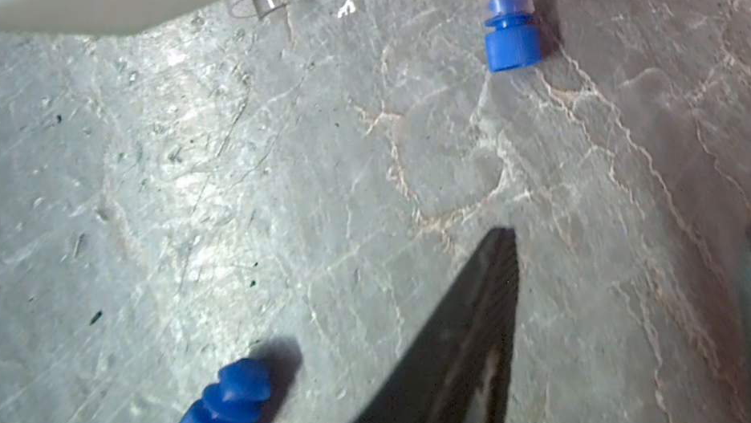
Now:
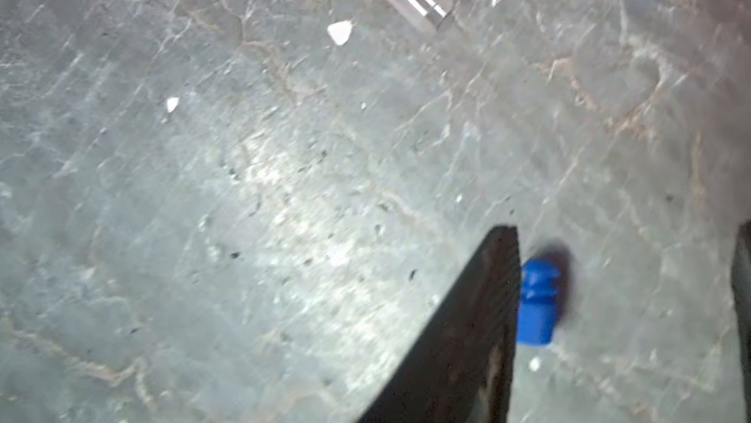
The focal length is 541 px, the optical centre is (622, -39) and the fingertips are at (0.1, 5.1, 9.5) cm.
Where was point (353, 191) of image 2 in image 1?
[70, 181]
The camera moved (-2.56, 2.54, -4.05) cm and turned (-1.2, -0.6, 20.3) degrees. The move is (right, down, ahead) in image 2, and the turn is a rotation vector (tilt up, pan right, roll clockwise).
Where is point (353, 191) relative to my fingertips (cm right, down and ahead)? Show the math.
Same point in image 1: (70, 181)
Lens distortion: small
Without the rotation = (70, 181) rotated by (1.2, 0.6, -20.3) degrees = (193, 339)
Parallax in x = 193 - 353 = -160 px
Pixels from centre = 193 - 622 = -429 px
Depth = (focal length * move right - pixels from centre * move ahead) / parallax = (541 * (-2.56) - (-429) * (-4.05)) / (-160) = (-1384.96 - 1737.45) / (-160) = -3122.41 / (-160) = 19.5 cm
Right of the camera ≈ -9.7 cm
Down from the camera ≈ 7.7 cm
From the fingertips = (right, down, depth) - fingertips = (-9.7, 7.7, 19.5) - (0.1, 5.1, 9.5) = (-9.8, 2.6, 10.0) cm
Between the fingers? no
